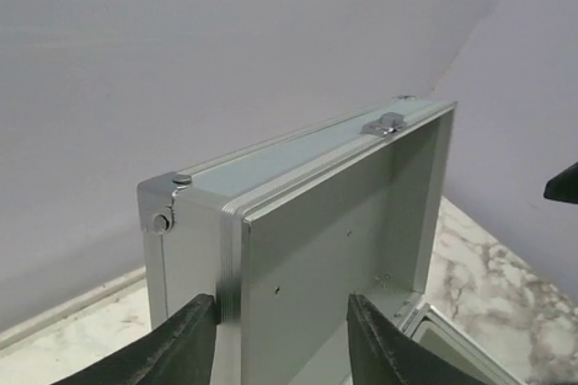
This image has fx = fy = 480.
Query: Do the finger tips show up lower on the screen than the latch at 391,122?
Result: yes
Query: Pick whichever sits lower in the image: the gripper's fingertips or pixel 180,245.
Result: the gripper's fingertips
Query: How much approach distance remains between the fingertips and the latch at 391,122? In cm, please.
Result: 11.9 centimeters
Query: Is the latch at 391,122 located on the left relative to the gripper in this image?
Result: no
